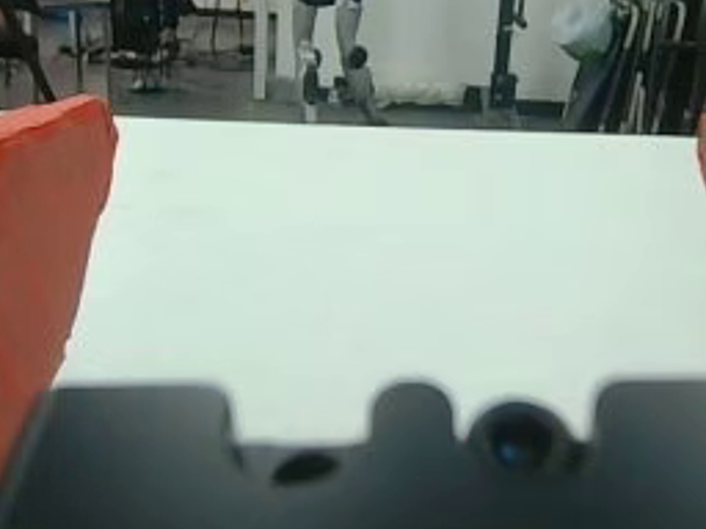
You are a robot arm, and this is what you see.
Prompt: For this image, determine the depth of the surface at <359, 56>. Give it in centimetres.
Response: 352.1 centimetres.

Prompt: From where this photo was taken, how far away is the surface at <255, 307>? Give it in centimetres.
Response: 38.6 centimetres.

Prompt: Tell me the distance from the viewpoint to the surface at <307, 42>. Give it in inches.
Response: 140.6 inches.

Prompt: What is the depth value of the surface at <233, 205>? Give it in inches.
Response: 19.7 inches.

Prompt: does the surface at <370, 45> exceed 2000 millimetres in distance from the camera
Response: Yes.

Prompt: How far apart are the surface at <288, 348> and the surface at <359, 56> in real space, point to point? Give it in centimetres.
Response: 330.3 centimetres.

